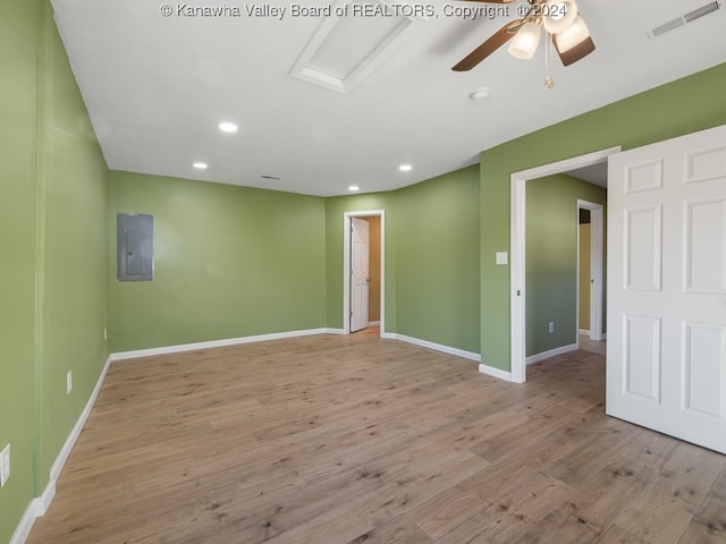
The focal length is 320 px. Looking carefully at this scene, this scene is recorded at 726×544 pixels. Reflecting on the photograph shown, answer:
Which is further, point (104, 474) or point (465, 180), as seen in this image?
point (465, 180)

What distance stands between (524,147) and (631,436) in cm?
257

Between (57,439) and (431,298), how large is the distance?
407 centimetres

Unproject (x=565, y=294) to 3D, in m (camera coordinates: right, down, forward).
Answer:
(2.86, 0.31, 4.45)

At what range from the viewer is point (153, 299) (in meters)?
4.38

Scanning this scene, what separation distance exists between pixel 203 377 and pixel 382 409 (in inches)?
82.0

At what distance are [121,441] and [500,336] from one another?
3423 millimetres

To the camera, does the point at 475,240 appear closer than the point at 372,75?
No

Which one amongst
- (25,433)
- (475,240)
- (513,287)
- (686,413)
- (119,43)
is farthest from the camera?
(475,240)

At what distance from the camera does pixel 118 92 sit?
7.59ft

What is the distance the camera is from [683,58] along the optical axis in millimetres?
1980

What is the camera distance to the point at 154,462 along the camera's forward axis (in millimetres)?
1972

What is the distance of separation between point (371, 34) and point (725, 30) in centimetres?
196

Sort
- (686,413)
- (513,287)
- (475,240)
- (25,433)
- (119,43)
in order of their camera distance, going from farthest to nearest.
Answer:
(475,240)
(513,287)
(686,413)
(119,43)
(25,433)

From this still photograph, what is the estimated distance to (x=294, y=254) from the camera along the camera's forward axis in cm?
555

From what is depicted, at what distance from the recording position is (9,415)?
4.21 feet

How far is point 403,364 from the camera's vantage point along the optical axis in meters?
3.94

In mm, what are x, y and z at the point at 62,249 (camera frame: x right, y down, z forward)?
(-1867, -138, 1960)

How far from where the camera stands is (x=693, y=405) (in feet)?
6.95

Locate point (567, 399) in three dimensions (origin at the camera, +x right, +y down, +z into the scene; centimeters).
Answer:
(186, 116, 287)

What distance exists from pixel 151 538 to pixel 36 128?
200cm

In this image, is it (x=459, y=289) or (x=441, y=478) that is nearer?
(x=441, y=478)

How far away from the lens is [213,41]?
1.80 metres
